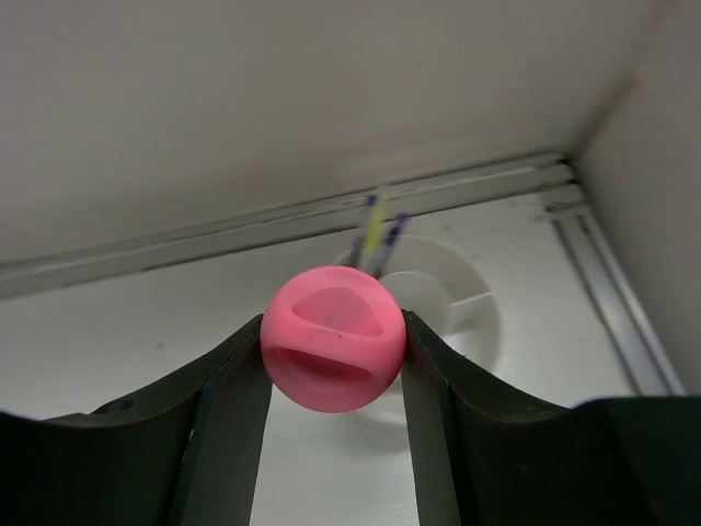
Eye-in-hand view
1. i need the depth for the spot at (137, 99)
30.4 cm.
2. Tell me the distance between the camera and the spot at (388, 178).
47.9 cm.
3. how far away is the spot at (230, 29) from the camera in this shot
27.0 cm.
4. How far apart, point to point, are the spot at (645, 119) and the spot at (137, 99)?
44.5 cm.
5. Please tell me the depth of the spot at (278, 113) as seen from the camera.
34.8 cm.
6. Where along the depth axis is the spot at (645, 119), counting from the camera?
40.8 cm.
